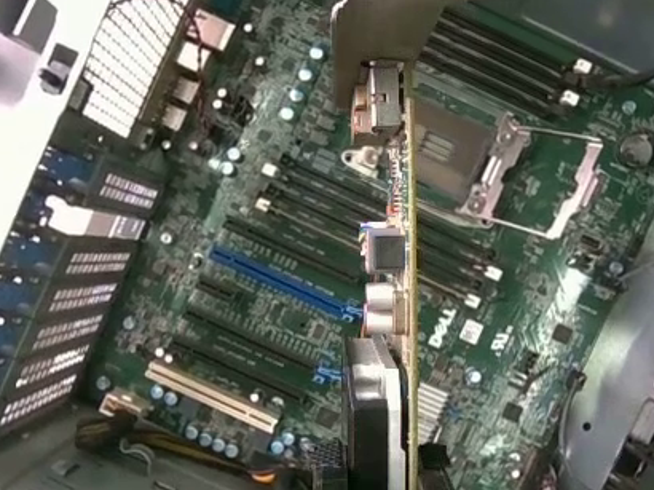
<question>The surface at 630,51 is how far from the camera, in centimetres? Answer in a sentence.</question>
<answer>The distance between the lens and the surface at 630,51 is 36.5cm.</answer>
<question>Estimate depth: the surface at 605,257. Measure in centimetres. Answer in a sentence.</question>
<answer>From where the picture was taken, the surface at 605,257 is about 38.9cm away.</answer>
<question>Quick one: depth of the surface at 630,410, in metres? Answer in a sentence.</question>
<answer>The camera is separated from the surface at 630,410 by 0.402m.</answer>
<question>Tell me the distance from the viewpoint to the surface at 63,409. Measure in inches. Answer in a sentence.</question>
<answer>The surface at 63,409 is at a depth of 14.7in.</answer>
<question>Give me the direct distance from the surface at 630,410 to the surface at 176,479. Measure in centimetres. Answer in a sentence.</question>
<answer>Between the surface at 630,410 and the surface at 176,479, the distance is 29.1cm.</answer>
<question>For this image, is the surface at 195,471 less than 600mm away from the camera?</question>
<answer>Yes.</answer>
